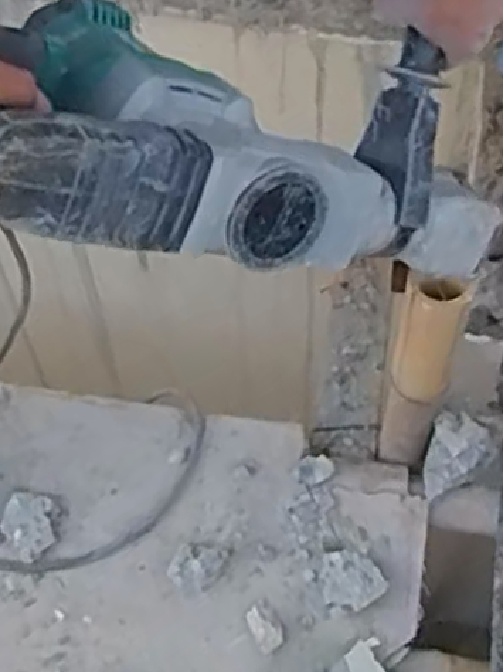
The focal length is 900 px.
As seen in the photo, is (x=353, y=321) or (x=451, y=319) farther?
(x=353, y=321)

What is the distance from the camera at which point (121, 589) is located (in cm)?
88.9

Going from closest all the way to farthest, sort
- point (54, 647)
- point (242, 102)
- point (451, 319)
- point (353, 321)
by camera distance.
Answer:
point (242, 102) < point (451, 319) < point (54, 647) < point (353, 321)

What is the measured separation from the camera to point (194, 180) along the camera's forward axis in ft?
1.534

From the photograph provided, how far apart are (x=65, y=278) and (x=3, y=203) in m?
1.254

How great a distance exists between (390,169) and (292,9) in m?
0.536

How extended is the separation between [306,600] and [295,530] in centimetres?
6.9

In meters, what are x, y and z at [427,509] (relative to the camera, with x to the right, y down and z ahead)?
(0.181, 0.177, 0.925)

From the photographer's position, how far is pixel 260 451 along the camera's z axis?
954mm

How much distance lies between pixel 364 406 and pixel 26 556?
1.332ft

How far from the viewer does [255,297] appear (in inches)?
60.14

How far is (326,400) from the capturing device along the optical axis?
107.8 centimetres

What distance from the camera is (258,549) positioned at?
2.957 feet

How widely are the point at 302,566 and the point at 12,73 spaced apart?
591 mm

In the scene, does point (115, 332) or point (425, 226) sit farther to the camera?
point (115, 332)

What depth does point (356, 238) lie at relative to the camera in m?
0.558

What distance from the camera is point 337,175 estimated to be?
528 mm

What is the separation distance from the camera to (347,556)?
0.864 m

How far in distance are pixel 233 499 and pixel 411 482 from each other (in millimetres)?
187

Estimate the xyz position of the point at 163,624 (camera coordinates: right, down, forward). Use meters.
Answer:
(-0.081, 0.269, 0.869)

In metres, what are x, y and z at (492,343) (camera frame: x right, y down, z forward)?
(0.274, 0.009, 1.011)

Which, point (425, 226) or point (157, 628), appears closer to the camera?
point (425, 226)

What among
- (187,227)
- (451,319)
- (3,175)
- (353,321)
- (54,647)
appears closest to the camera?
(3,175)
